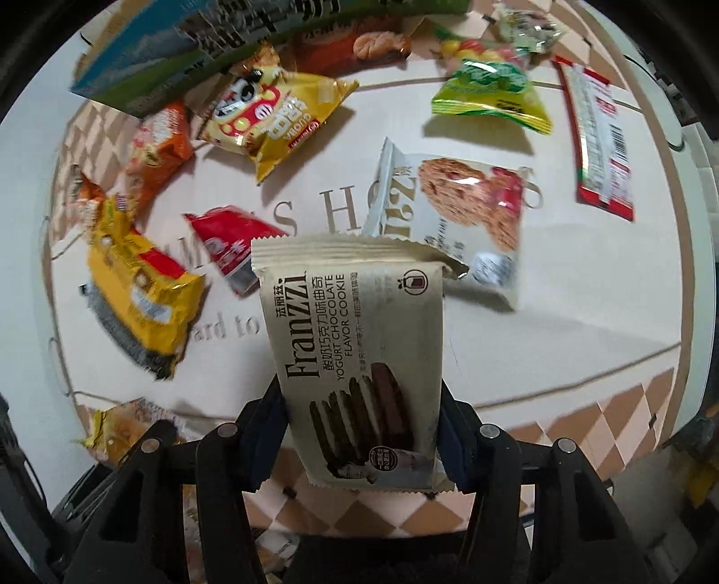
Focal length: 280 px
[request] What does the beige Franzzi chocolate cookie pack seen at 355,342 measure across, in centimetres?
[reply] 5.2 centimetres
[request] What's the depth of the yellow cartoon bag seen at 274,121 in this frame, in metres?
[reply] 0.131 metres
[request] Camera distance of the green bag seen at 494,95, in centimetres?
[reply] 10.8 centimetres
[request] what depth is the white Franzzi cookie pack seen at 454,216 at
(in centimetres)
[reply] 12.4 centimetres
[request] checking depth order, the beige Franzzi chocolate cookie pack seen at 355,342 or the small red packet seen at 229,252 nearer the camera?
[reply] the beige Franzzi chocolate cookie pack
